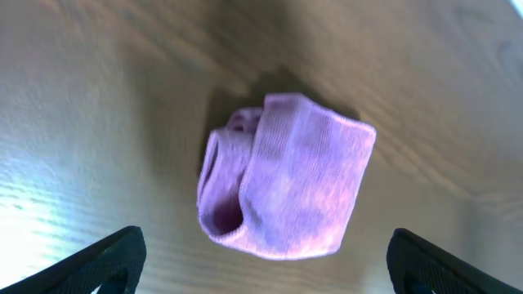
Approach-axis distance from fingertips to the cloth at <288, 153>, please. Roughly is fine. 0.11 meters
Align with the cloth at <288, 153>: left or right? right
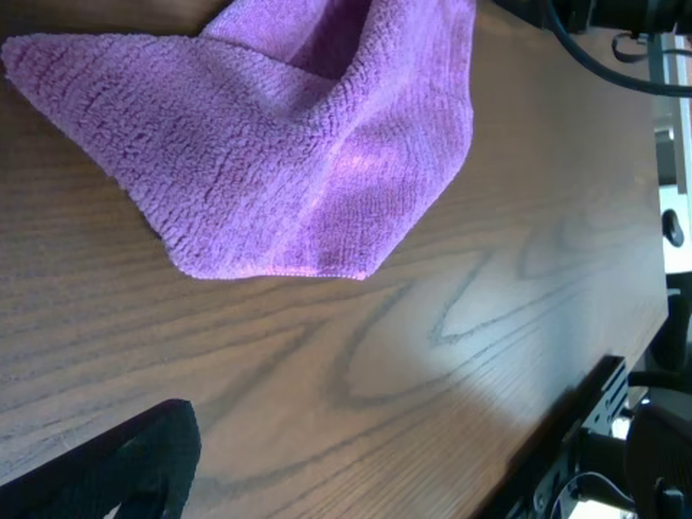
Approach-axis distance from fingertips to the cloth at <274, 129>, please. Roughly is fine. 0.14 meters
Align with the cloth at <274, 129>: left or right? left
